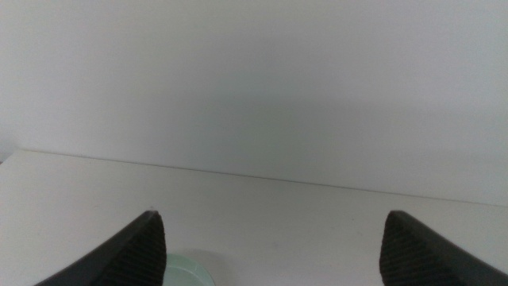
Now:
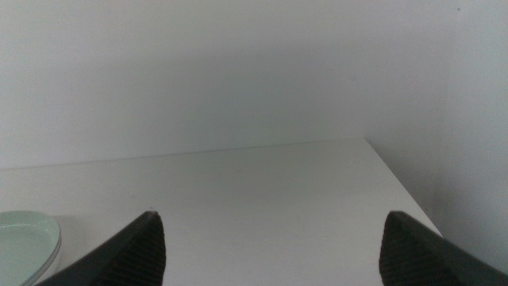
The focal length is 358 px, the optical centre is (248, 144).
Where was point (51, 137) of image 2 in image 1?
[200, 151]
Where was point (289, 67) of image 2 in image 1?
[469, 131]
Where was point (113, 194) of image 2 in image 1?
[257, 235]
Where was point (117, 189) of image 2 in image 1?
[260, 228]
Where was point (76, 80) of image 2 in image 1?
[229, 112]
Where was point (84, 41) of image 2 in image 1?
[242, 80]
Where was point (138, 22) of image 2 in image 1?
[301, 69]
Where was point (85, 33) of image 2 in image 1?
[244, 73]
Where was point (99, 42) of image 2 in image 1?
[257, 82]
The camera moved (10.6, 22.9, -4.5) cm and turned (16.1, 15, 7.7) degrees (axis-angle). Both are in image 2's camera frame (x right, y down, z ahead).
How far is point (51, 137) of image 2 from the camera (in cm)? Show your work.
In image 1: (200, 151)
Lens distortion: small
With the camera's turn undone = (200, 151) rotated by (-16.1, -15, -7.7) degrees = (102, 274)
Parallax in y = 274 − 137 = 137 px
Pixels from centre = 274 − 144 = 130 px
Depth = (focal length × move down − pixels from centre × move ahead) / parallax = (358 × 22.9 − 130 × (-4.5)) / 137 = (8198.2 − (-585)) / 137 = 8783.2 / 137 = 64.1 cm
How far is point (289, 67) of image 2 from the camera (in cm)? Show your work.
In image 1: (469, 131)
Lens distortion: small
With the camera's turn undone = (469, 131) rotated by (-16.1, -15, -7.7) degrees = (361, 208)
Parallax in y = 208 − 67 = 141 px
Pixels from centre = 208 − 144 = 64 px
Depth = (focal length × move down − pixels from centre × move ahead) / parallax = (358 × 22.9 − 64 × (-4.5)) / 141 = (8198.2 − (-288)) / 141 = 8486.2 / 141 = 60.2 cm
